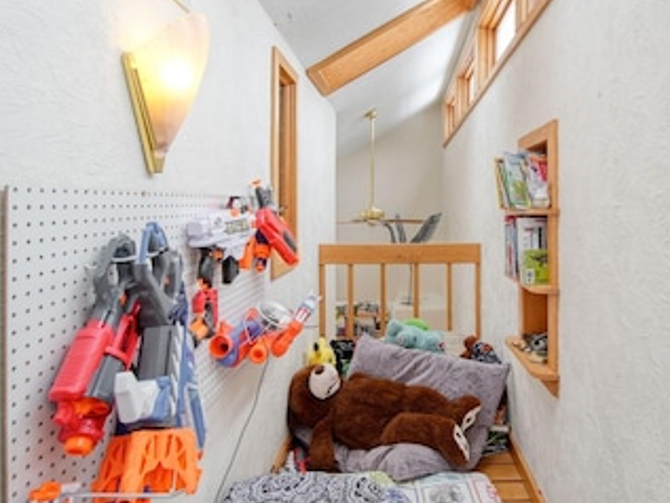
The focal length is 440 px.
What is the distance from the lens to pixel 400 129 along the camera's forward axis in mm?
5028

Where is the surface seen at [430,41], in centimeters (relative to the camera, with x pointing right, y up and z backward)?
(72, 153, -289)

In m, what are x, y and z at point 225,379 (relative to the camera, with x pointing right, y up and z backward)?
(-0.28, -0.35, -1.39)

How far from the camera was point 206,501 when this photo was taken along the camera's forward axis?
1.33m

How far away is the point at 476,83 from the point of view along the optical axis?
9.33ft

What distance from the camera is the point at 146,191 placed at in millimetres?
922

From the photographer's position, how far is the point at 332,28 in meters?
1.98

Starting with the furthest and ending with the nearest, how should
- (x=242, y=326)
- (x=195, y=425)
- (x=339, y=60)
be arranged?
(x=339, y=60) → (x=242, y=326) → (x=195, y=425)

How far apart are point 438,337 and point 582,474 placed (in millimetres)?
1277

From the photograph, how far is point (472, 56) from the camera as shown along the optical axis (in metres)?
2.93

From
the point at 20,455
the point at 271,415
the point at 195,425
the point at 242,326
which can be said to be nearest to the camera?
the point at 20,455

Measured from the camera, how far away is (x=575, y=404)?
47.9 inches

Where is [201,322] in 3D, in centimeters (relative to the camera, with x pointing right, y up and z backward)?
(-28, -15, -111)

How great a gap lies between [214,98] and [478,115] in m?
2.05

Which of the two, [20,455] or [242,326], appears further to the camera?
[242,326]

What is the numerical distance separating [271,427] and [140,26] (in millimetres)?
1560

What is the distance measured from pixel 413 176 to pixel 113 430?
15.2 ft

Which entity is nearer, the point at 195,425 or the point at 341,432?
the point at 195,425

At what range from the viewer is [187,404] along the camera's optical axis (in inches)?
33.2

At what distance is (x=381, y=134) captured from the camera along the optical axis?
4.91 meters

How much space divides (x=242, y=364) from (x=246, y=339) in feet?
0.49

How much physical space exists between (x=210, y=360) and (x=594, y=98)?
1.22 m

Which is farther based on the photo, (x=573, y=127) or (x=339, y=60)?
(x=339, y=60)
